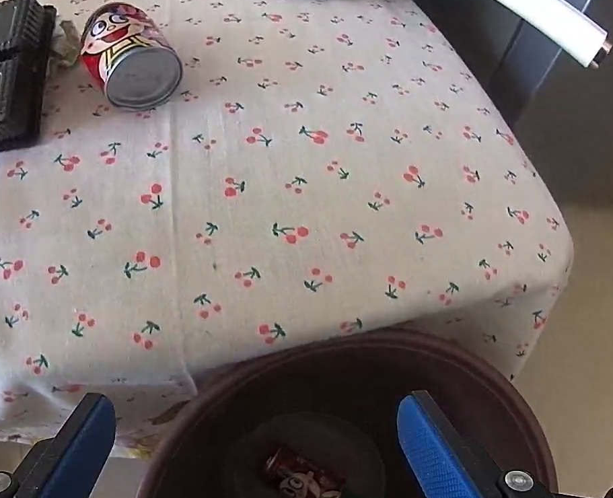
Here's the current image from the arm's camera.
### Is the distance from the camera to the surface at (572, 405) smaller than the distance from the camera to the surface at (116, 488)?
No

### Do you think the surface at (379, 464) or the surface at (503, 388) is closer to the camera? Answer in a sentence.
That would be the surface at (503, 388).

### Which is closer to the camera if you compare the surface at (587, 196) and the surface at (124, 303)? Answer in a sentence.
The surface at (124, 303) sits closer.

### Compute the norm of the vector from the surface at (503, 388) to the surface at (572, 405). [centimetres] Tell me briefly.
43.9 cm or so.

